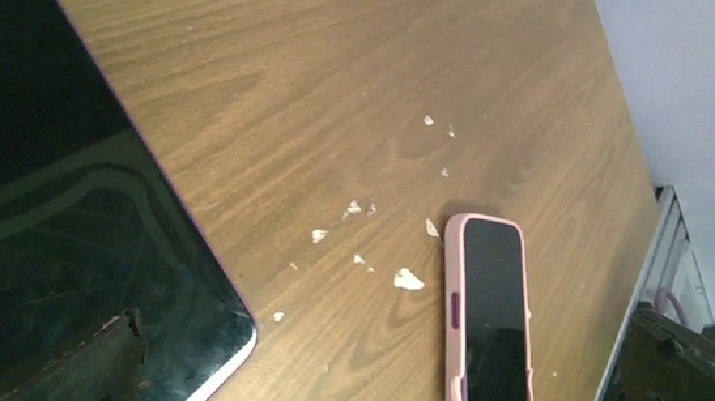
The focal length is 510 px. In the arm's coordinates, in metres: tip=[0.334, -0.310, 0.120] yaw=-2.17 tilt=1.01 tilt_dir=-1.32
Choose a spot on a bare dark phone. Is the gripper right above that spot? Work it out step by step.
Bare dark phone: at (77, 231)
Where the gripper would land: (153, 326)
Gap right in the image ~ -0.026 m
Gap up in the image ~ 0.028 m
Image right, in the arm's axes = (cos(yaw), sin(yaw)) = (cos(-2.17), sin(-2.17)) = (-0.564, -0.826)
Image up, in the arm's axes = (-sin(yaw), cos(yaw)) = (0.826, -0.564)
Move = gap right * image right + gap up * image up = -0.026 * (-0.564, -0.826) + 0.028 * (0.826, -0.564) = (0.038, 0.006) m
Target = tip + move = (0.334, -0.310) + (0.038, 0.006) = (0.372, -0.304) m
Length of the move = sqrt(0.038**2 + 0.006**2) = 0.038 m
Lined up (within 0.02 m)? 0.038 >= 0.02, so no
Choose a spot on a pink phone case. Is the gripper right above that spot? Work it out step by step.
Pink phone case: at (454, 234)
Where the gripper would land: (153, 326)
Gap right in the image ~ 0.161 m
Gap up in the image ~ 0.041 m
Image right, in the arm's axes = (cos(yaw), sin(yaw)) = (cos(-2.17), sin(-2.17)) = (-0.564, -0.826)
Image up, in the arm's axes = (-sin(yaw), cos(yaw)) = (0.826, -0.564)
Move = gap right * image right + gap up * image up = 0.161 * (-0.564, -0.826) + 0.041 * (0.826, -0.564) = (-0.057, -0.156) m
Target = tip + move = (0.334, -0.310) + (-0.057, -0.156) = (0.277, -0.466) m
Length of the move = sqrt((-0.057)**2 + (-0.156)**2) = 0.166 m
Lined up (within 0.02 m)? 0.166 >= 0.02, so no
